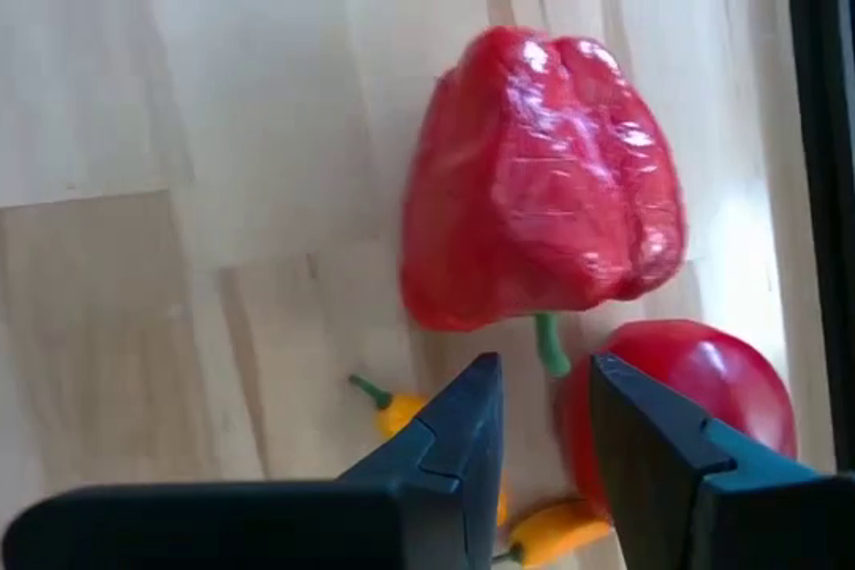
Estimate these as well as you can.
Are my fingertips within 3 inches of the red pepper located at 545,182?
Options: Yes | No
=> Yes
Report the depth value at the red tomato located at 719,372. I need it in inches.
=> 5 inches
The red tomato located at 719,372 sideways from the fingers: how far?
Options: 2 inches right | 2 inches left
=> 2 inches right
